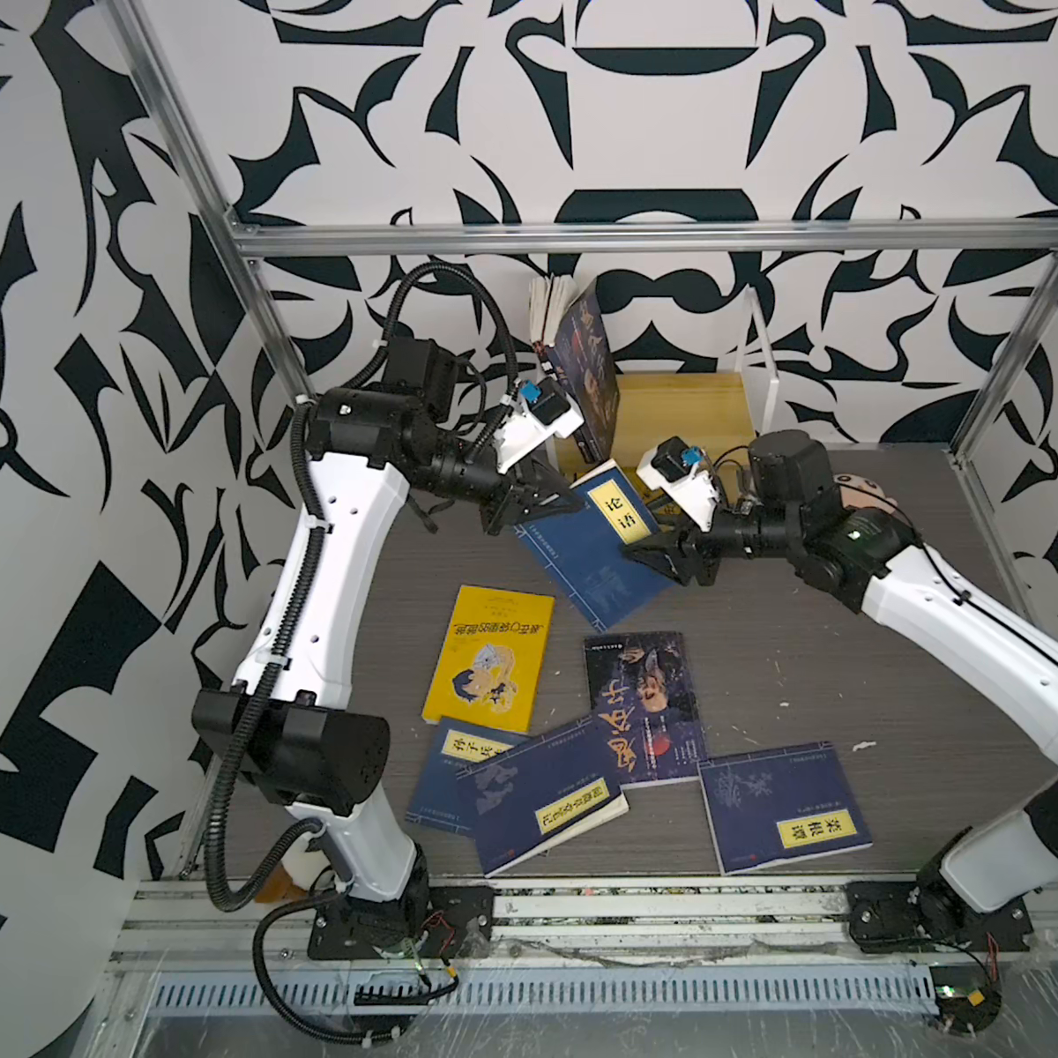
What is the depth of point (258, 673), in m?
0.443
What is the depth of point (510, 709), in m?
0.908
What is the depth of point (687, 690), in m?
0.924
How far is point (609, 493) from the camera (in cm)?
69.2
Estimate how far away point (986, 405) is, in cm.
118.4
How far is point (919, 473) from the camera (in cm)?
125.3
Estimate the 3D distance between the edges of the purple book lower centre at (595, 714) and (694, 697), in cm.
14.0
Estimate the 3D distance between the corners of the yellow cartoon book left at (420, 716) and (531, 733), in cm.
15.1
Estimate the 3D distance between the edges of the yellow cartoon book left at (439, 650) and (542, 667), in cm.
14.9
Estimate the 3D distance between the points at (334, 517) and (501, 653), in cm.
51.4
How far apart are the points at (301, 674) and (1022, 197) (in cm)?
107.3
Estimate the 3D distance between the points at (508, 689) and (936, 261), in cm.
90.0
